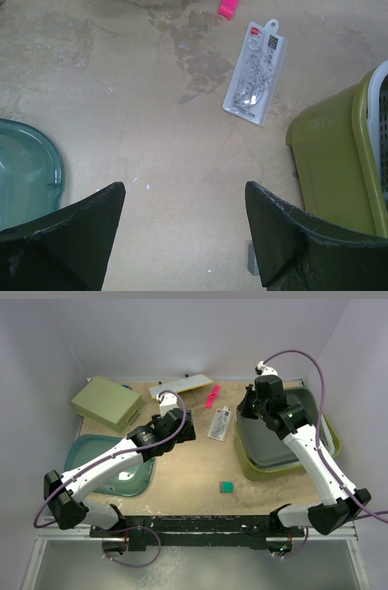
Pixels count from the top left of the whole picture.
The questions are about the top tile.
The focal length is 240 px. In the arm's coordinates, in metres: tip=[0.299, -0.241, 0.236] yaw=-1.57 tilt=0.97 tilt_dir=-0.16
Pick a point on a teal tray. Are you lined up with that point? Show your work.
Teal tray: pixel (24, 169)
Where the gripper would land if it went straight down: (155, 180)
Gap right in the image ≈ -0.177 m
Gap up in the image ≈ 0.014 m
Image right, in the arm's axes = (cos(yaw), sin(yaw)) = (cos(-1.57), sin(-1.57)) = (0.001, -1.000)
Image up, in the arm's axes = (-sin(yaw), cos(yaw)) = (1.000, 0.001)
Move = gap right × image right + gap up × image up = -0.177 × (0.001, -1.000) + 0.014 × (1.000, 0.001) = (0.014, 0.177) m
New position = tip + move = (0.299, -0.241) + (0.014, 0.177) = (0.313, -0.064) m
Length of the move = √(0.014² + 0.177²) = 0.178 m
Lined up (within 0.02 m)? 0.178 ≥ 0.02, so no
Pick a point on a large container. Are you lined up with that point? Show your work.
Large container: pixel (324, 158)
Where the gripper would land if it went straight down: (155, 180)
Gap right in the image ≈ 0.221 m
Gap up in the image ≈ 0.032 m
Image right, in the arm's axes = (cos(yaw), sin(yaw)) = (cos(-1.57), sin(-1.57)) = (0.001, -1.000)
Image up, in the arm's axes = (-sin(yaw), cos(yaw)) = (1.000, 0.001)
Move = gap right × image right + gap up × image up = 0.221 × (0.001, -1.000) + 0.032 × (1.000, 0.001) = (0.032, -0.221) m
New position = tip + move = (0.299, -0.241) + (0.032, -0.221) = (0.331, -0.462) m
Length of the move = √(0.032² + (-0.221)²) = 0.223 m
Lined up (within 0.02 m)? 0.223 ≥ 0.02, so no
